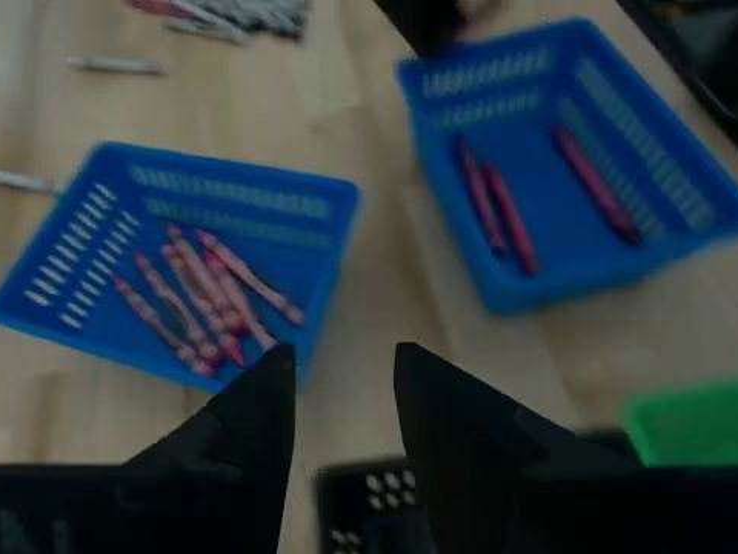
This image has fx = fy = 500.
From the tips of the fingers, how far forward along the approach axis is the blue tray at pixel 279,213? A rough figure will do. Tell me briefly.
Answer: Something like 17 centimeters.
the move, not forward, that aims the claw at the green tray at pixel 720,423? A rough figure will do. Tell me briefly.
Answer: Adjust 15 centimeters to the right and 6 centimeters down.
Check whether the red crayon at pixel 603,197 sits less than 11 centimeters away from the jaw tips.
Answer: no
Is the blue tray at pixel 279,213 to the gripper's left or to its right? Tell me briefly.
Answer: Left for the blue tray at pixel 279,213.
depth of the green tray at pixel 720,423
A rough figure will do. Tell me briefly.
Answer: 19 centimeters.
